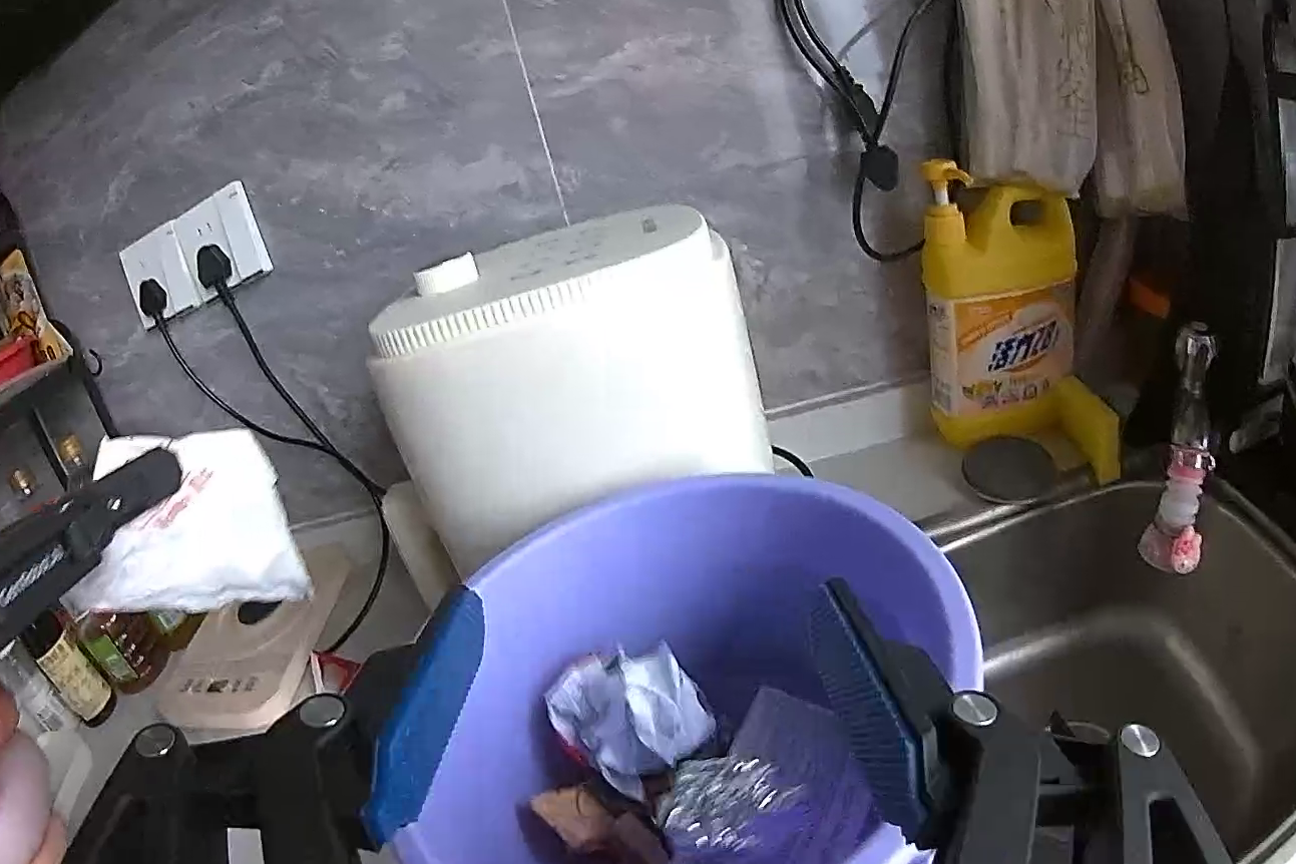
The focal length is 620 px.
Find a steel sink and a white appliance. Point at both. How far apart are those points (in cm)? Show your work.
Steel sink: pixel (1145, 644), depth ≈ 38.0 cm
White appliance: pixel (563, 364), depth ≈ 26.4 cm
Difference across the image ≈ 52.0 cm
Depth difference = 38.0 - 26.4 = 11.6 cm
Distance = sqrt(difference across the image^2 + depth difference^2) = sqrt(52.0^2 + 11.6^2) = 53.3 cm
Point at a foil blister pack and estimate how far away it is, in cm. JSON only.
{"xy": [729, 790], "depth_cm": 19.9}
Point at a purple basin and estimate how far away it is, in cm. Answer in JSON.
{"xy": [724, 514], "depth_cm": 25.2}
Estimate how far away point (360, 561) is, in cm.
56.9
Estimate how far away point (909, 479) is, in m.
0.480
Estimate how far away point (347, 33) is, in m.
0.373
